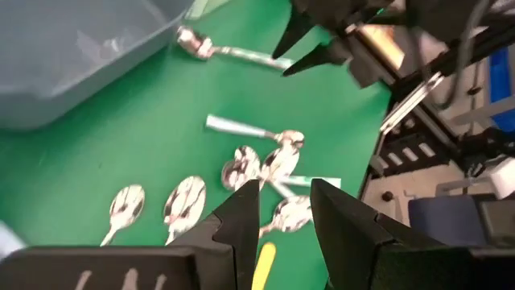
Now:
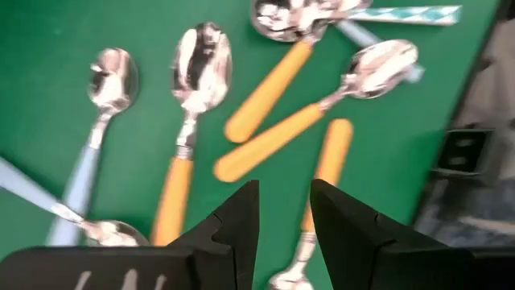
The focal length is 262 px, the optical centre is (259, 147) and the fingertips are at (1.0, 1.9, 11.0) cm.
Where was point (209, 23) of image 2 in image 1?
[197, 176]
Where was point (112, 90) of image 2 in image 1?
[127, 211]
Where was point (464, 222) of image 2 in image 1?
out of view
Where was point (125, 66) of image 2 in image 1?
[139, 199]
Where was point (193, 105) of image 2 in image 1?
[176, 227]
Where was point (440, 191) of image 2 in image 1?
out of view
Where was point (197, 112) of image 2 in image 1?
[176, 232]
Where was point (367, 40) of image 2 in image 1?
[288, 194]
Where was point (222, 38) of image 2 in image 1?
[203, 189]
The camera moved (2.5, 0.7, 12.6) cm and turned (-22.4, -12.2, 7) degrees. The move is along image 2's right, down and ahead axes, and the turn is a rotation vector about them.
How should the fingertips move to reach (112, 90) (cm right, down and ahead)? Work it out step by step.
In image 1: (127, 211)
Lens distortion: small
Corrected for the turn = (127, 211) rotated by (22.4, 12.2, -7) degrees = (196, 117)
Disparity in x = 196 − 112 = 84 px
Pixels from centre = 196 − 259 = -63 px
Depth = (focal length × move right − pixels from centre × move ahead) / disparity = (262 × 2.5 − (-63) × 12.6) / 84 = (655 − (-793.8)) / 84 = 1448.8 / 84 = 17.2 cm
Right of the camera ≈ -9.8 cm
Down from the camera ≈ -3.8 cm
From the fingertips = (right, down, depth) − fingertips = (-9.8, -3.8, 17.2) − (1.0, 1.9, 11.0) = (-10.8, -5.7, 6.2) cm
Between the fingers? no
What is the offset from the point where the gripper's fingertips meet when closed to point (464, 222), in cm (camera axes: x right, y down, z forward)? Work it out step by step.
In image 1: out of view, so can't triangulate
Estimated depth ≈ 22.0 cm
Right of the camera ≈ 17.5 cm
Down from the camera ≈ 6.4 cm
From the fingertips = (right, down, depth) − fingertips = (17.5, 6.4, 22.0) − (1.0, 1.9, 11.0) = (16.5, 4.5, 11.0) cm
Between the fingers? no
